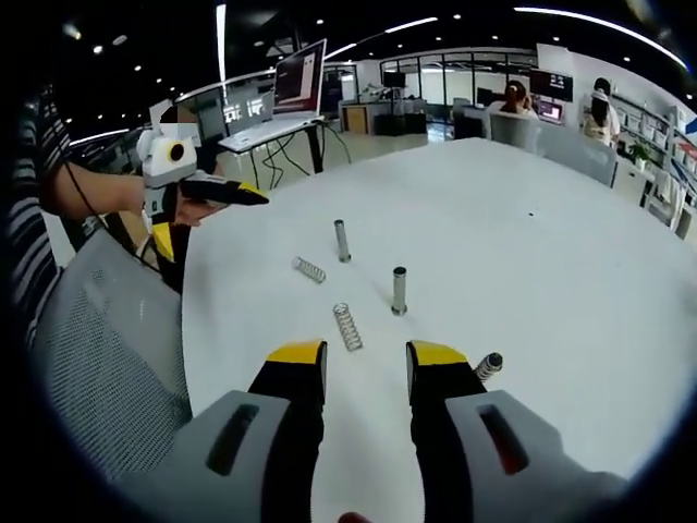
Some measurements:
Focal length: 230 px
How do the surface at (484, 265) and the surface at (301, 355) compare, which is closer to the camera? surface at (301, 355)
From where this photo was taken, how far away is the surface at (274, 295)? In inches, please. 10.7
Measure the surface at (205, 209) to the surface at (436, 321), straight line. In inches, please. 13.1
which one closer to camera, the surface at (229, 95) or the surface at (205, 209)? surface at (205, 209)
